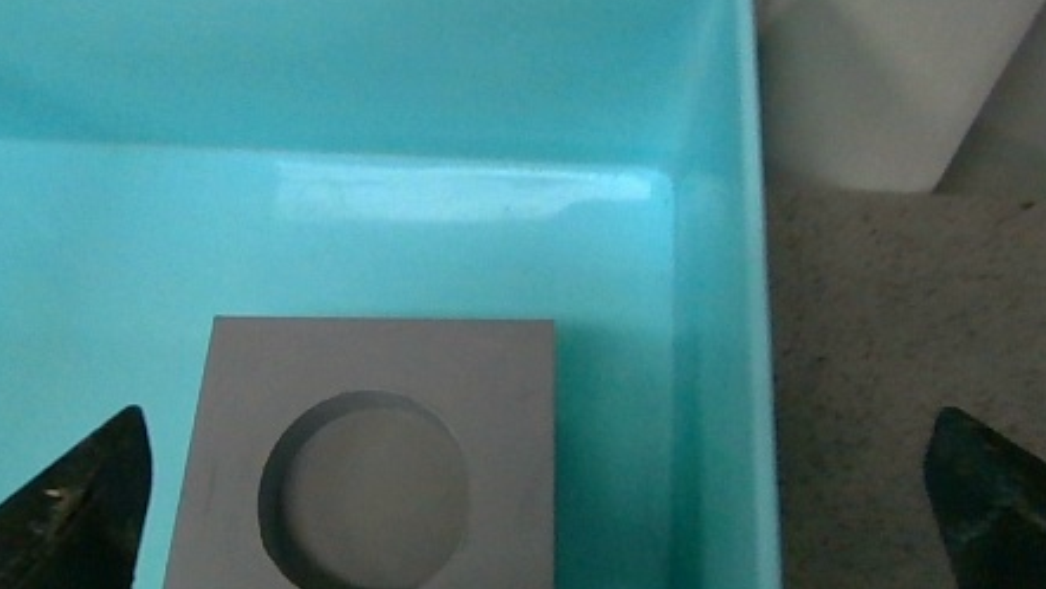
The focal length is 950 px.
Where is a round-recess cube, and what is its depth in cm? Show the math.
Pixel: (356, 533)
Edge pixels: (178, 513), (552, 519)
Apparent span = √((552 - 178)² + (519 - 513)²) = 374 px
Physical span ≈ 8.9 cm
Depth = focal length · physical span / apparent span = 950 · 8.9 / 374 = 22.6 cm
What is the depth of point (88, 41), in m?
0.326
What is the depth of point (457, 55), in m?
0.307
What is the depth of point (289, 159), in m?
0.365
